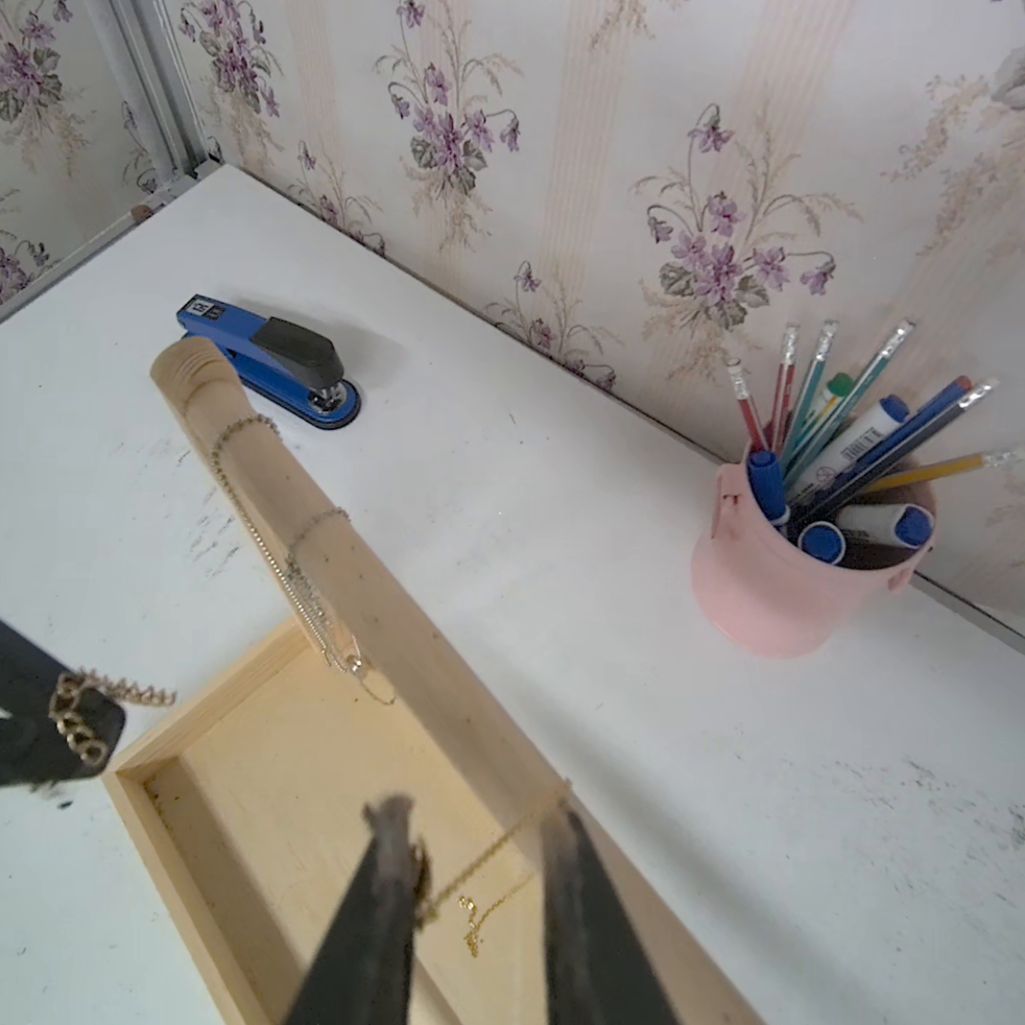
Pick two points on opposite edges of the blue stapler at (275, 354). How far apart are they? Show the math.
Physical size: about 15.0 cm
Edge pixels: (187, 303), (360, 405)
Apparent size = sqrt((360 - 187)^2 + (405 - 303)^2) = 201 px
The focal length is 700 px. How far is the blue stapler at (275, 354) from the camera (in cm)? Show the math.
Depth = focal length * physical size / apparent size = 700 * 15.0 / 201 = 52.2 cm
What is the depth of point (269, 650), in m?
0.398
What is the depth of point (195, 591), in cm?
45.1
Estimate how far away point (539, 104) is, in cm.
43.8
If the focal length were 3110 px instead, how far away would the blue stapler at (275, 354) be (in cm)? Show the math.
Depth = focal length * physical size / apparent size = 3110 * 15.0 / 201 = 232.1 cm
